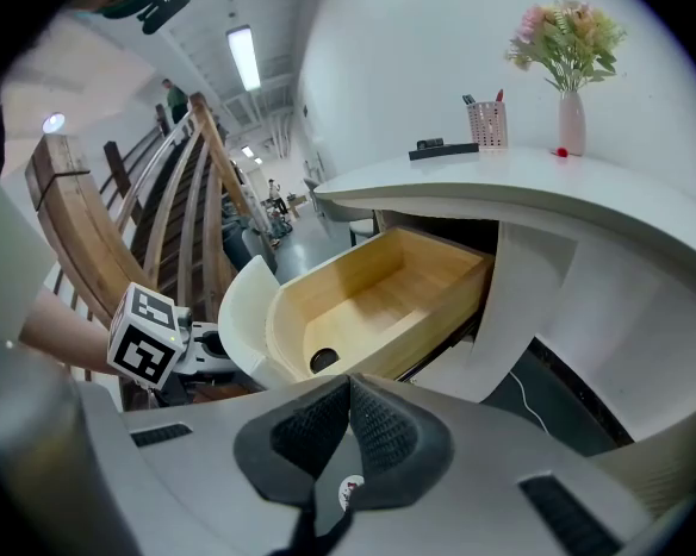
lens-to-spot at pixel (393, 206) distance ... 13.7 cm
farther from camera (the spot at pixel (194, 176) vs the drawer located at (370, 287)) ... The spot at pixel (194, 176)
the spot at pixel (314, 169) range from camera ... 318.8 cm
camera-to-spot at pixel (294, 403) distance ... 7.0 cm
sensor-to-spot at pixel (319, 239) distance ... 244.6 cm
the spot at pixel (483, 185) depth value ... 7.1 cm
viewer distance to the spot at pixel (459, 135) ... 52.8 cm
